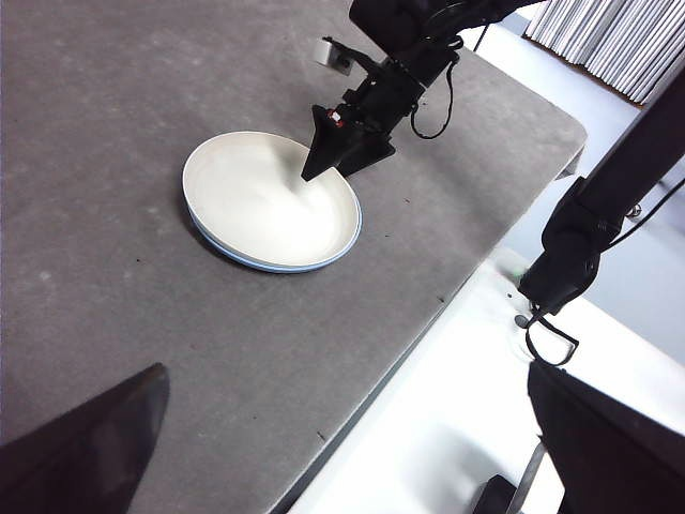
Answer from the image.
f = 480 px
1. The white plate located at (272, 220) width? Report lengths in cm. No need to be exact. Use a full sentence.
Measured across, the white plate located at (272, 220) comes to 20 cm.
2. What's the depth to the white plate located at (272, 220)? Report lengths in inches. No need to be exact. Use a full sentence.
The white plate located at (272, 220) sits 22 in from the camera.
